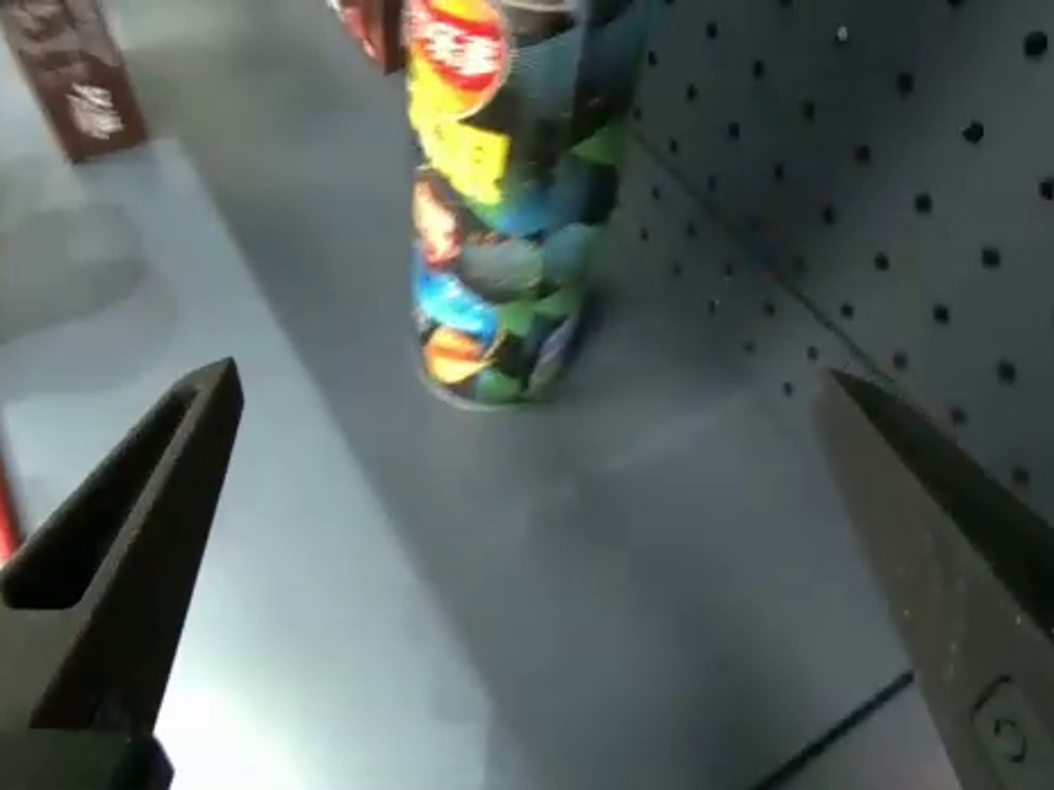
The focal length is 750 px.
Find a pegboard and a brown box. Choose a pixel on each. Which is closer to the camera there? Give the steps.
Pegboard: at (961, 224), depth ≈ 20.9 cm
Brown box: at (69, 94), depth ≈ 35.2 cm
Comparison: 20.9 < 35.2
Closer: pegboard
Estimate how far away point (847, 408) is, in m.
0.109
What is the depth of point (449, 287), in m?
0.222
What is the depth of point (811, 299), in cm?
27.2
